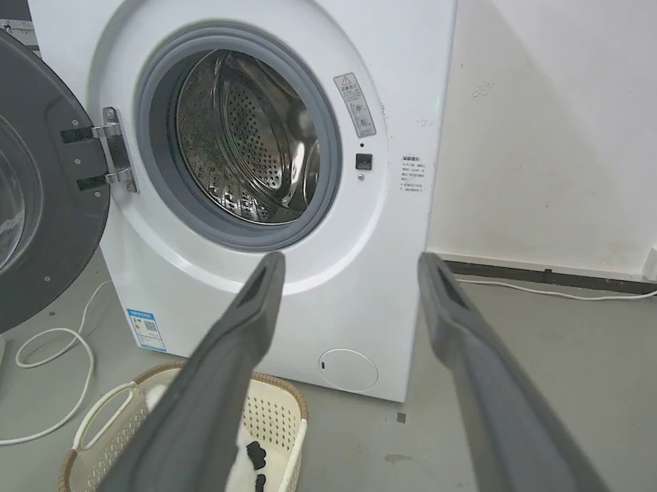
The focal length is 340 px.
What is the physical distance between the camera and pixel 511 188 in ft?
2.929

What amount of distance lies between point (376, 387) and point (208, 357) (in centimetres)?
61.6

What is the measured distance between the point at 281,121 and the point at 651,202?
975 mm

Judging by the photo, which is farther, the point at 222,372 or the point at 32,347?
the point at 32,347

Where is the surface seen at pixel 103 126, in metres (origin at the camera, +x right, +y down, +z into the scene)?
(-0.365, -0.195, 0.549)

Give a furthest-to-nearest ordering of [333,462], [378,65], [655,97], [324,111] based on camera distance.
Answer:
1. [655,97]
2. [333,462]
3. [324,111]
4. [378,65]

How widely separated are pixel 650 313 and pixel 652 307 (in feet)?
0.110

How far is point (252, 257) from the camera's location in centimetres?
58.2

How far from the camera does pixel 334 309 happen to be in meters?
0.565

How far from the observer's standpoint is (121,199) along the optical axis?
1.950 ft

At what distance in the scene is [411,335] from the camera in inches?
21.51

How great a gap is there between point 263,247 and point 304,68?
0.279m

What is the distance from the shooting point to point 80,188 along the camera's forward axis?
0.519 metres

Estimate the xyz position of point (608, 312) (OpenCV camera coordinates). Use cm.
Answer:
(76.3, 18.2, 86.4)

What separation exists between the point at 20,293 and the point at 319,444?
1.766ft

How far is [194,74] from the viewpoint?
533 millimetres

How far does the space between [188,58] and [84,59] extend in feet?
0.525

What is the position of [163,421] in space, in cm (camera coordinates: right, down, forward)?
(-2.9, 3.1, 6.0)

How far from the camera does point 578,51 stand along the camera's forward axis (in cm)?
71.6

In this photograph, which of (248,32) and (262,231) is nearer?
(248,32)

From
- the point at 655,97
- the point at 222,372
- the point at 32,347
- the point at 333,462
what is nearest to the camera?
the point at 222,372

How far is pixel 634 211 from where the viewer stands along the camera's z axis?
0.831 m
